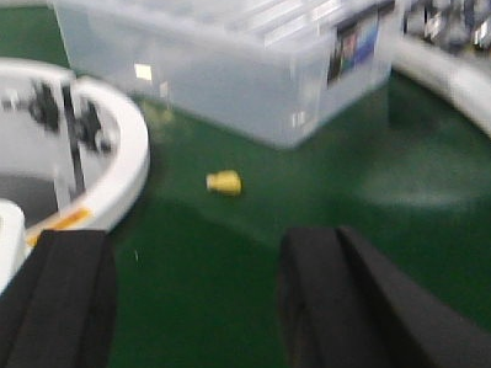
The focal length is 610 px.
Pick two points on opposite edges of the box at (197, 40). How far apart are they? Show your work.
True span ≈ 62.2 cm
Edge pixels: (58, 19), (389, 69)
Apparent span = √((389 - 58)² + (69 - 19)²) = 335 px
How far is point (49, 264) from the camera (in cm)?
10.7
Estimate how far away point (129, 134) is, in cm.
91.5
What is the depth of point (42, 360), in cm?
8.5
